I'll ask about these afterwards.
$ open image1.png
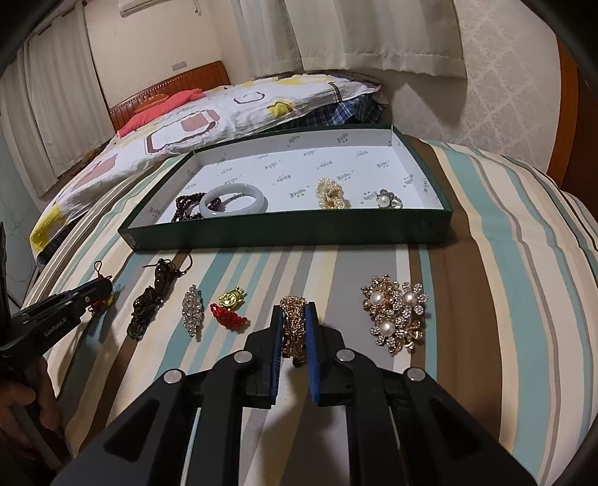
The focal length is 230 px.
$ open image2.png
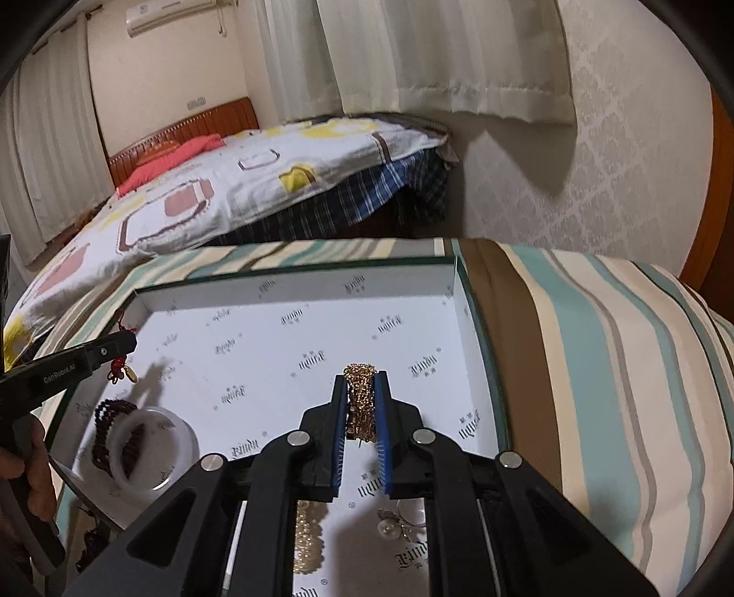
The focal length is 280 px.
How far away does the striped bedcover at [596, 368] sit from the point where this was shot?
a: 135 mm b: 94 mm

a

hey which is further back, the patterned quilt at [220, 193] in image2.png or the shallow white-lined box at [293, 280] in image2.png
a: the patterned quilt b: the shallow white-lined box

a

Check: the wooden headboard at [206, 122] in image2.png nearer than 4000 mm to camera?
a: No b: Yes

b

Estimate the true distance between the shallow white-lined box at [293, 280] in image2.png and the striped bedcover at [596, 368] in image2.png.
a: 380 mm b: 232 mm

b

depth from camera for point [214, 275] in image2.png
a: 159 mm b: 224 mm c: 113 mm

b

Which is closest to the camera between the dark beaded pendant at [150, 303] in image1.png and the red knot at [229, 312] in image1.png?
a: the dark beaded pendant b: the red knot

b

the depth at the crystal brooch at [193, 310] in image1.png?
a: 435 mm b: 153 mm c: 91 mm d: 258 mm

b

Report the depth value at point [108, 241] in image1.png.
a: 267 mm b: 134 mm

a

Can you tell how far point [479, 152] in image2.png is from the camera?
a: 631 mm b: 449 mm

a

